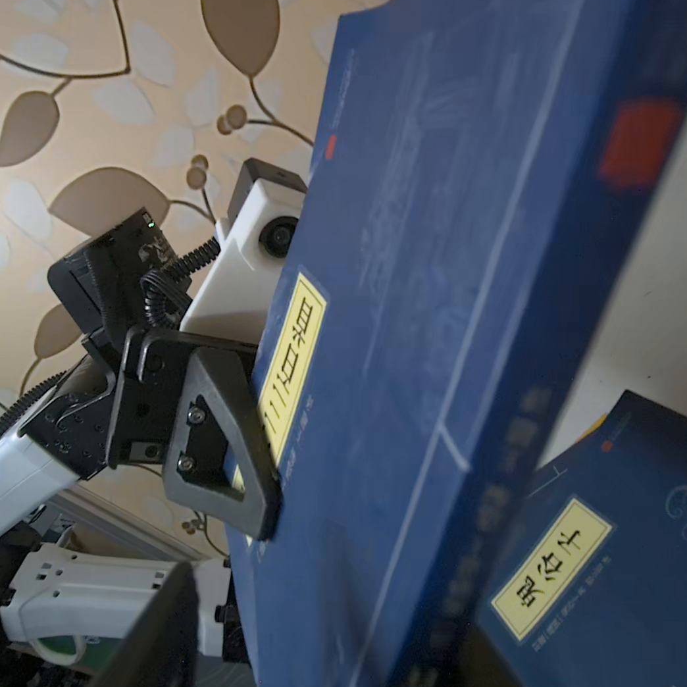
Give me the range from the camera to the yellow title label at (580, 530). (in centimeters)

29.5 cm

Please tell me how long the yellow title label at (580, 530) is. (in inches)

3.6 in

